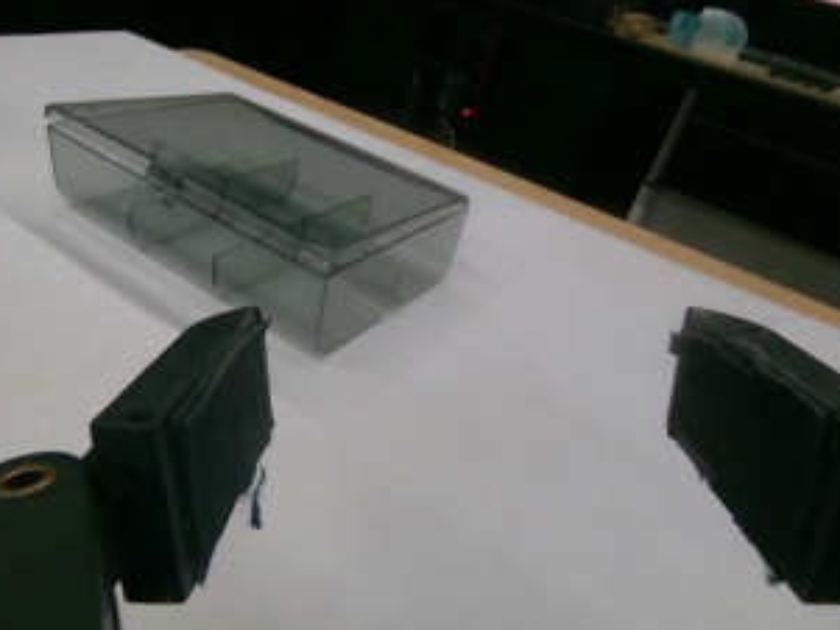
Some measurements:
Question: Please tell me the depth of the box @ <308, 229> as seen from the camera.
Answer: 0.25 m

